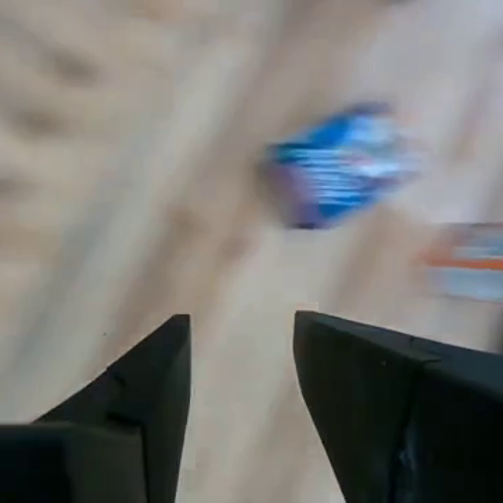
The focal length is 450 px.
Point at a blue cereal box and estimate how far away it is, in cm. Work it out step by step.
Location: (340, 162)
Endpoints: (278, 196), (401, 136)
Apparent size = sqrt((401 - 278)**2 + (196 - 136)**2) = 137 px
Physical size ~ 11.8 cm
Distance = focal length * physical size / apparent size = 450 * 11.8 / 137 = 38.8 cm
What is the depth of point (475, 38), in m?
0.472
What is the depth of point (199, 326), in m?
0.378
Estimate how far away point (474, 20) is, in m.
0.469
